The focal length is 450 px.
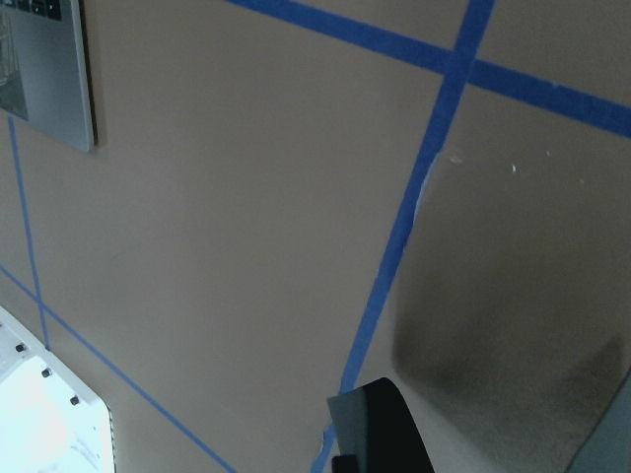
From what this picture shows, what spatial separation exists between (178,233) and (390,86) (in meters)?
0.183

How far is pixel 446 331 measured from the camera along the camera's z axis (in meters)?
0.222

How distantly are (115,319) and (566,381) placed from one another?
0.358 m

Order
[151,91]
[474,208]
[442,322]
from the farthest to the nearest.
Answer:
[151,91] > [442,322] > [474,208]

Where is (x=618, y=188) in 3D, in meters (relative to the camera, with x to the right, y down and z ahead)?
(0.107, -0.016, 0.161)

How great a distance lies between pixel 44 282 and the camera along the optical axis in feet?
1.517

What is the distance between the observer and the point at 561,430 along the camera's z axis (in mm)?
208

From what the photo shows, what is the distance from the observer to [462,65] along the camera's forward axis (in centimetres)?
17.4

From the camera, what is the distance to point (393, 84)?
19.1 centimetres

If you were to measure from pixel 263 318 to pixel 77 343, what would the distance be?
0.287 metres

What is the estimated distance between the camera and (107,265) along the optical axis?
0.380 m

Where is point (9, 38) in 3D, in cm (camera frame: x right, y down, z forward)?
(-21.9, -14.0, 32.3)

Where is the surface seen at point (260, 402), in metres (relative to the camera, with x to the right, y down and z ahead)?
(-0.040, 0.122, 0.331)

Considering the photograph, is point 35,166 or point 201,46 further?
point 35,166

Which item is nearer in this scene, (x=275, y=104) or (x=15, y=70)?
(x=275, y=104)

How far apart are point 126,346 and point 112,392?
9.2 cm

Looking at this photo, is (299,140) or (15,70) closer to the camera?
(299,140)

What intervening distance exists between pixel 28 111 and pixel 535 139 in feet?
1.159

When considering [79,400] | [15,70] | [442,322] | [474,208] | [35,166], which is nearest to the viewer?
[474,208]

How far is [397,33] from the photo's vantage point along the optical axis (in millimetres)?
183

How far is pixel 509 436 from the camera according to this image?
0.738 ft

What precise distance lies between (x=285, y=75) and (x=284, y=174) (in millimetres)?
50

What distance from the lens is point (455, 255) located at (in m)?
0.204
